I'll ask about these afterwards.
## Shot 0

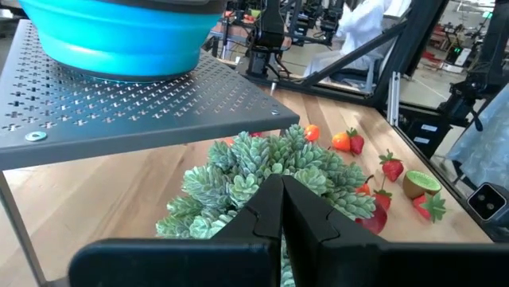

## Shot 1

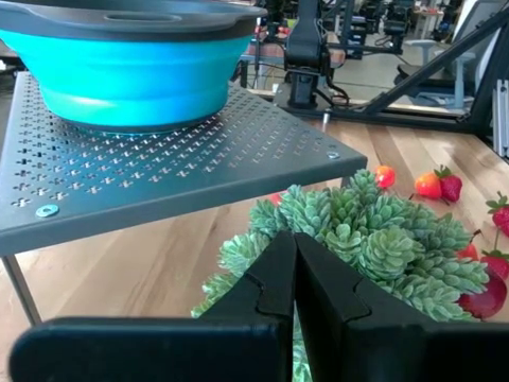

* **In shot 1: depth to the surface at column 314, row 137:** 270 mm
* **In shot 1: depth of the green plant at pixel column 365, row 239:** 159 mm
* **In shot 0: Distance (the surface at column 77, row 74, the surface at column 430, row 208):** 479 mm
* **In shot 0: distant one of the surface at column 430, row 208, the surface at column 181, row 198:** The surface at column 430, row 208
